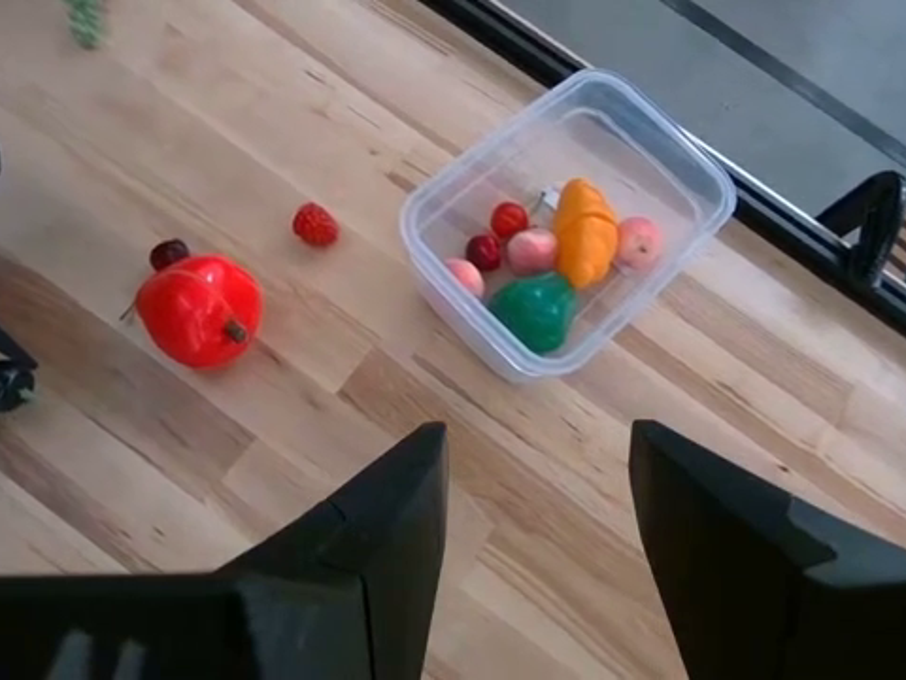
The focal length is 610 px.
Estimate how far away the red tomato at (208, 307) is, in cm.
30.5
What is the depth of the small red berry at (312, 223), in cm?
35.0
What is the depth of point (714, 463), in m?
0.086
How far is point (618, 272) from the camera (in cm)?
41.4
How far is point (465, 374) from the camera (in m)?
0.373
